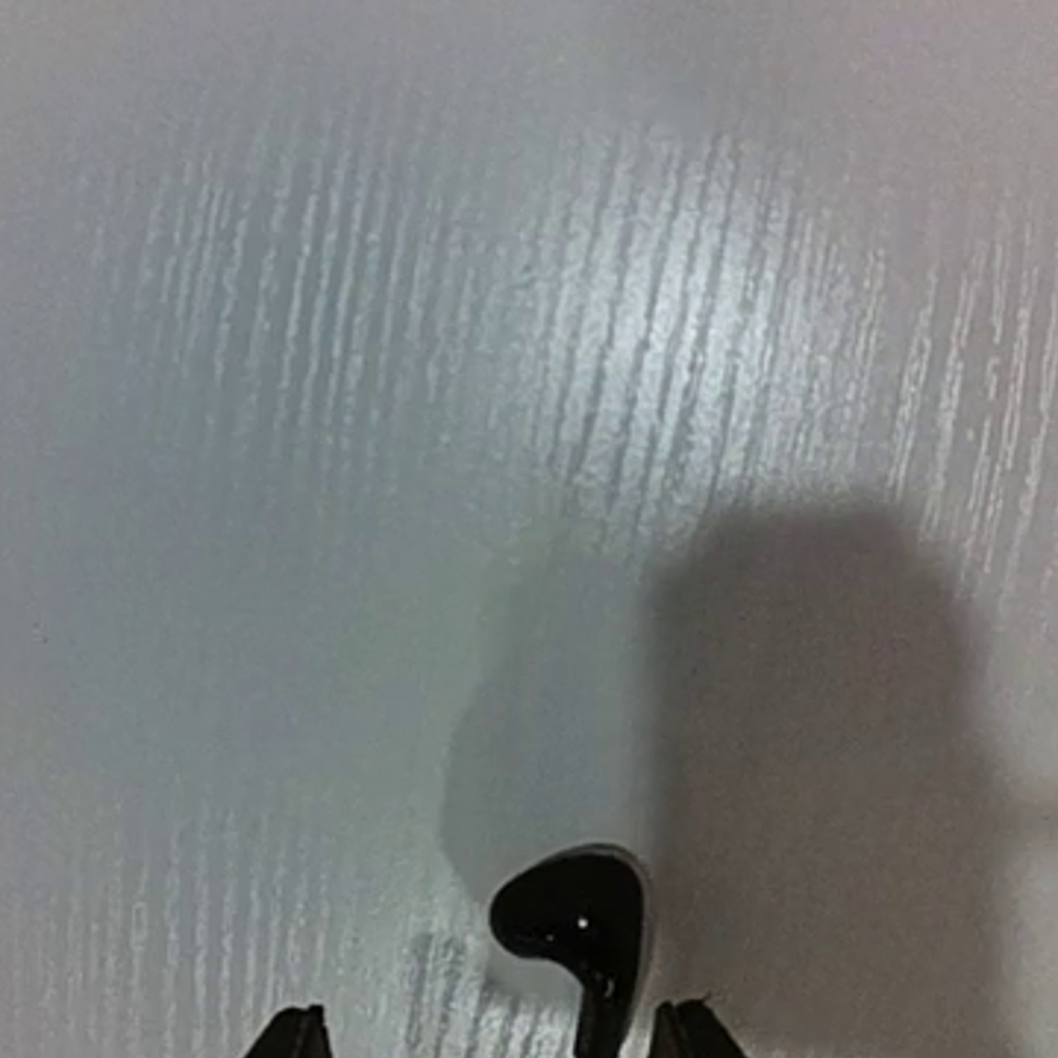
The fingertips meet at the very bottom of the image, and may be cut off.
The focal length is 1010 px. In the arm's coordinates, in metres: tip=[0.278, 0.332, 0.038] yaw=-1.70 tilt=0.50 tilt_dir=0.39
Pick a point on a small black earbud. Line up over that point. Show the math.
Small black earbud: at (568, 912)
Where the gripper would land: (534, 970)
Error right in the picture: about 0.005 m
Error up in the picture: about 0.009 m
Picture right, in the arm's axes = (cos(yaw), sin(yaw)) = (cos(-1.70), sin(-1.70)) = (-0.129, -0.992)
Picture up, in the arm's axes = (-sin(yaw), cos(yaw)) = (0.992, -0.129)
Move = error right * picture right + error up * picture up = 0.005 * (-0.129, -0.992) + 0.009 * (0.992, -0.129) = (0.008, -0.006) m
Goal = tip + move = (0.278, 0.332) + (0.008, -0.006) = (0.286, 0.326) m
Length of the move = sqrt(0.008^2 + (-0.006)^2) = 0.010 m
Lined up before the move (within 0.02 m)? 0.010 < 0.02, so yes
